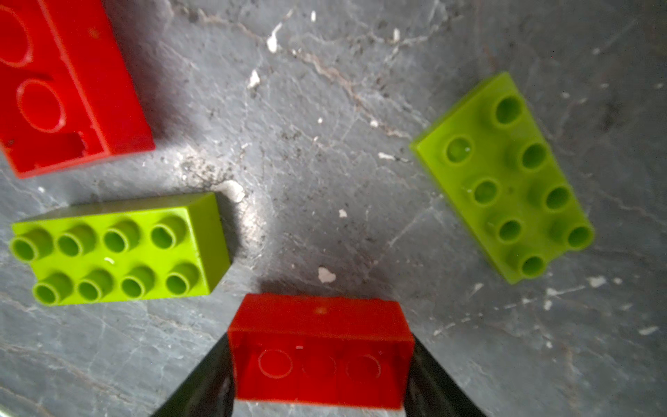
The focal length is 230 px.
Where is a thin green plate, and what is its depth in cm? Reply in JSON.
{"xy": [506, 181], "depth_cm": 7.8}
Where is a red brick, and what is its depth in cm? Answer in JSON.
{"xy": [320, 364], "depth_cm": 8.2}
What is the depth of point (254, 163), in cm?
8.9
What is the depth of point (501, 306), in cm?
10.2
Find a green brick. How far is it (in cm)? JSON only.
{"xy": [118, 252], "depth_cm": 7.5}
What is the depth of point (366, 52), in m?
0.077
